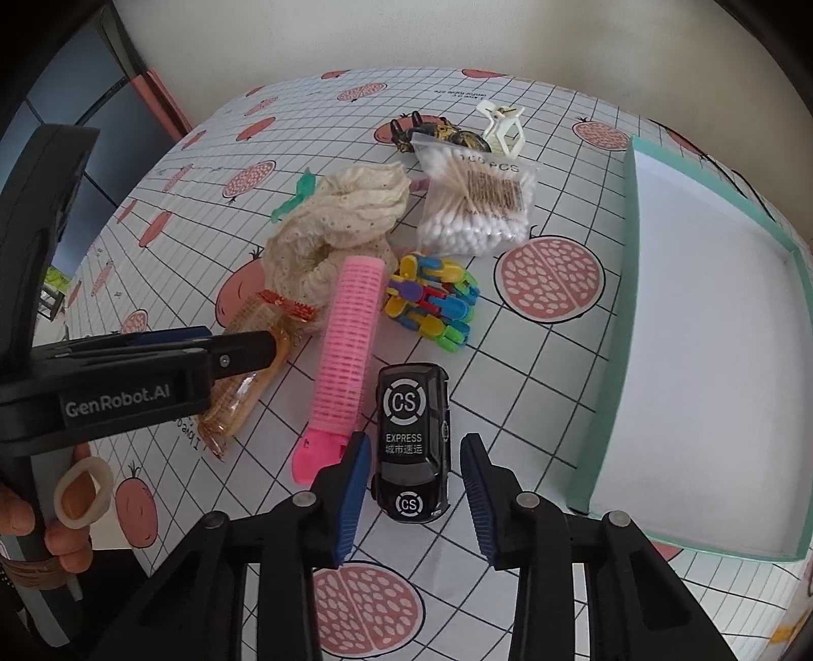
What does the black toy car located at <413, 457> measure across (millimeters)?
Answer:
29 mm
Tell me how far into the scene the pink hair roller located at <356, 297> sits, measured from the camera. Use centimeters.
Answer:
14.4 cm
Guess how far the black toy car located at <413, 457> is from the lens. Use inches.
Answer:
4.7 in
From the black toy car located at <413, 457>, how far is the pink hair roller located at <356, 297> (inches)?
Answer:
3.0 in
